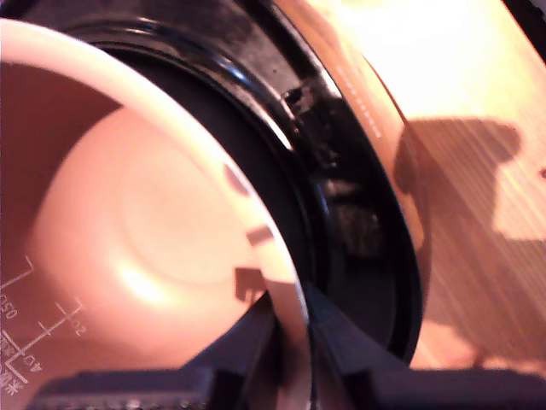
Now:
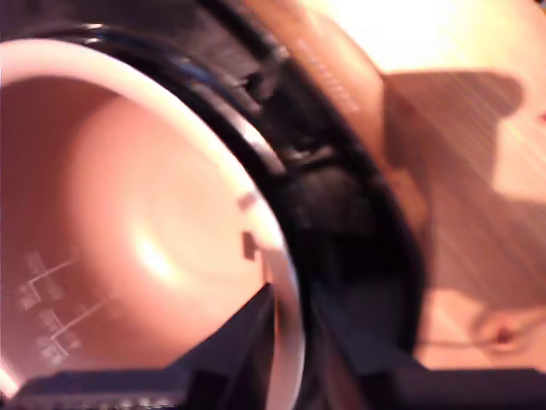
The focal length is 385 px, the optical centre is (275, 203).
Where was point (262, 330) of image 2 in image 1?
on the gripper
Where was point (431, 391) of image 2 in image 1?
on the gripper
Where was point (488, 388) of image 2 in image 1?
on the gripper
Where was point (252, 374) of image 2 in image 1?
on the gripper
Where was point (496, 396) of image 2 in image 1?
on the gripper
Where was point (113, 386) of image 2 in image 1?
on the gripper
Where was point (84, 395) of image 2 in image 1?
on the gripper
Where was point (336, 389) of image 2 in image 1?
on the gripper
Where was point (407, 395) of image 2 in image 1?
on the gripper
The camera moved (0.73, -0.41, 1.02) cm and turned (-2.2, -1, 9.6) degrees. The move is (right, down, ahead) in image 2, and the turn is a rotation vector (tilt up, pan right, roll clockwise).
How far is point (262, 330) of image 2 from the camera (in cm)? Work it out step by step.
Same point in image 1: it moves with the camera, so can't triangulate
Depth by eye ~ 10.2 cm
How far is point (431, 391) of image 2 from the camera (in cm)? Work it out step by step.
Same point in image 1: it moves with the camera, so can't triangulate
Depth by eye ~ 5.3 cm
